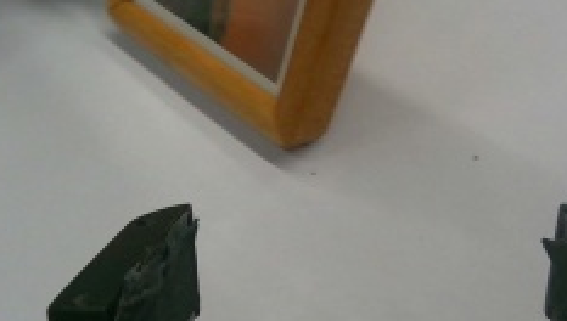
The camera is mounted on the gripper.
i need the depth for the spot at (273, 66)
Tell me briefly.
Approximately 19.3 centimeters.

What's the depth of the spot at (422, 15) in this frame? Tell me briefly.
Roughly 25.5 centimeters from the viewpoint.

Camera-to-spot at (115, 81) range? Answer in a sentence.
It's roughly 23.7 centimeters from the lens.

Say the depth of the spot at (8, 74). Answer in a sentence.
That's 24.4 centimeters.

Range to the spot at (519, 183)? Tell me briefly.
Somewhere near 18.6 centimeters.

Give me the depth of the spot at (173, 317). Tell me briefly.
Somewhere near 8.5 centimeters.

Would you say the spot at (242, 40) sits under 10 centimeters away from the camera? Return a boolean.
False

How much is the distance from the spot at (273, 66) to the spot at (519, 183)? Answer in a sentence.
I'd say 9.8 centimeters.

